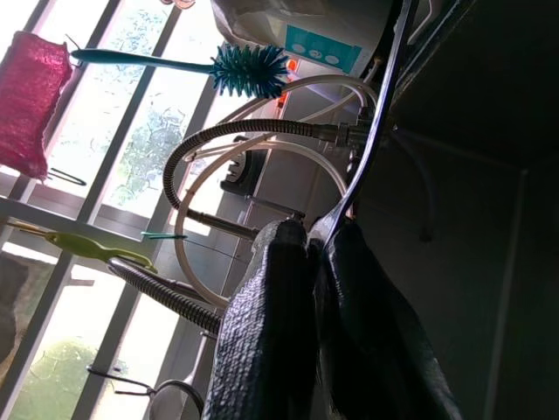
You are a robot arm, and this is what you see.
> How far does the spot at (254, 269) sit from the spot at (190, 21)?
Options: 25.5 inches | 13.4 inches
25.5 inches
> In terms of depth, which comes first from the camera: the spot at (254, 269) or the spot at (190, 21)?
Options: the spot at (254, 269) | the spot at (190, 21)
the spot at (254, 269)
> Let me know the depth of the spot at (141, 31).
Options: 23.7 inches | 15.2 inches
23.7 inches
